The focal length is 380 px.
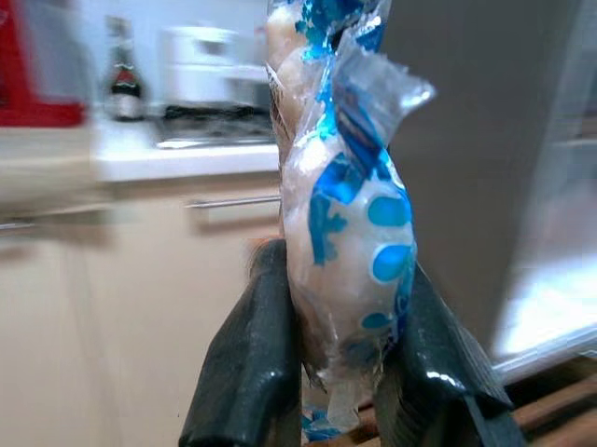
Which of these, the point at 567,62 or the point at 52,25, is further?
the point at 52,25

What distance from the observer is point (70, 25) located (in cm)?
83.2

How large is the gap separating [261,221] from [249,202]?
4.6 centimetres

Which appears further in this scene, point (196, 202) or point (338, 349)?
point (196, 202)

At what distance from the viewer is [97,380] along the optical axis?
0.664 metres

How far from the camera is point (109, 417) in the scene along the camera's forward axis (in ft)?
2.299

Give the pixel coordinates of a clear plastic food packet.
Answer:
(350, 213)

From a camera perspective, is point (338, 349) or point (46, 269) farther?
point (46, 269)

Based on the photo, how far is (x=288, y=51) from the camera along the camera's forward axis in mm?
81

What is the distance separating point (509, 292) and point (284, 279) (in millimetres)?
319

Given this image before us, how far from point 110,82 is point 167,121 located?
204 mm

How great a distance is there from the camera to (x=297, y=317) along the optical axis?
0.066m

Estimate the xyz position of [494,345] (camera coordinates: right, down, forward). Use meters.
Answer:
(0.181, 0.114, 0.353)

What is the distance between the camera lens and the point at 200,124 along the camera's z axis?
31.08 inches

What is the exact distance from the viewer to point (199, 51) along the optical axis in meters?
0.837

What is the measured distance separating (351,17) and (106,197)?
0.574 metres

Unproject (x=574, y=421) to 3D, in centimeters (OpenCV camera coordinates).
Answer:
(24.9, 18.0, 34.4)

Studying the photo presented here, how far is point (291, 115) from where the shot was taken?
8.2cm
